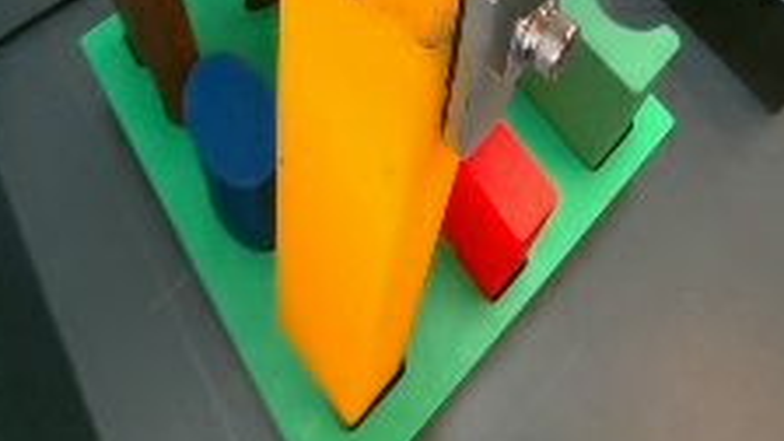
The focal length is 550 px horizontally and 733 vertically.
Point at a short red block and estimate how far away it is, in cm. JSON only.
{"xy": [498, 201], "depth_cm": 21.3}
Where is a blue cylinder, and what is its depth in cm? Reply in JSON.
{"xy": [229, 110], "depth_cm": 22.7}
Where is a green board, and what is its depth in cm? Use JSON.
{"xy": [456, 327], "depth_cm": 24.6}
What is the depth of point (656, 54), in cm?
24.1
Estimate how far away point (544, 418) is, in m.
0.280
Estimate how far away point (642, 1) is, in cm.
38.6
